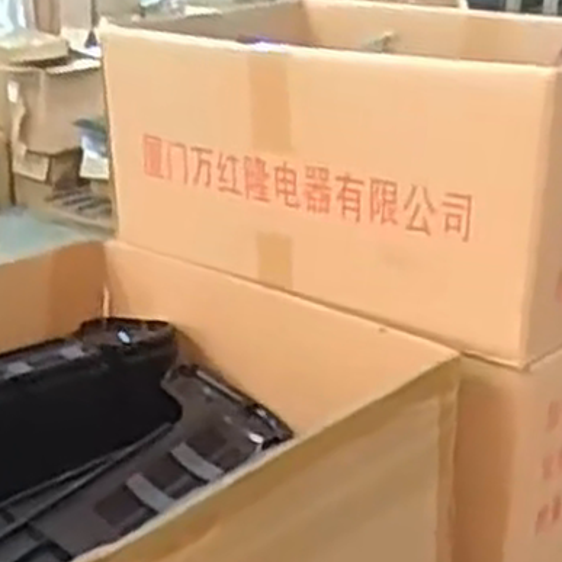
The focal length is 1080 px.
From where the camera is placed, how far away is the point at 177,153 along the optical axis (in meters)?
1.17

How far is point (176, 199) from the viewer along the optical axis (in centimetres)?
119.0

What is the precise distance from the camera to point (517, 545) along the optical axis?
1043mm

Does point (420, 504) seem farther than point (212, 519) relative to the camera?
Yes

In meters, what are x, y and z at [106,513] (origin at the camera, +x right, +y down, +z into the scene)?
(-0.162, 0.215, 0.980)

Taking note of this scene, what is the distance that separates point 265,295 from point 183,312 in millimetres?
132

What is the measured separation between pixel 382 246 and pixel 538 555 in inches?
14.08

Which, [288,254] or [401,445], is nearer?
[401,445]

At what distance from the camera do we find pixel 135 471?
3.382 ft

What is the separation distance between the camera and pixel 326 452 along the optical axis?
82.5 cm

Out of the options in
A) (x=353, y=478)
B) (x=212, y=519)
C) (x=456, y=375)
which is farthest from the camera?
(x=456, y=375)

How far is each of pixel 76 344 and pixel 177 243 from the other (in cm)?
16.0

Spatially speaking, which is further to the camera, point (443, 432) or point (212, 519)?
point (443, 432)

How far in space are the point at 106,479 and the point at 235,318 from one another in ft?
0.88

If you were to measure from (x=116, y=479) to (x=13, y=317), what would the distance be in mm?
298

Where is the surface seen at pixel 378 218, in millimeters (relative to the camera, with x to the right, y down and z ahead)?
(90, -56, 1017)

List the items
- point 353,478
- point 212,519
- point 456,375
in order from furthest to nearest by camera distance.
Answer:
point 456,375
point 353,478
point 212,519

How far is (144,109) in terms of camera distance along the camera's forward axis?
3.867 ft

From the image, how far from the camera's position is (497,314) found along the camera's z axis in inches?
37.67

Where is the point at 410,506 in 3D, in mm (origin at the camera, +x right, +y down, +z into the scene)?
(116, 201, 949)

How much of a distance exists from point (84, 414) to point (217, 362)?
7.95 inches

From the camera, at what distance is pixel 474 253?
0.96 metres

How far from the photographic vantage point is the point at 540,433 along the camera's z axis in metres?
1.01
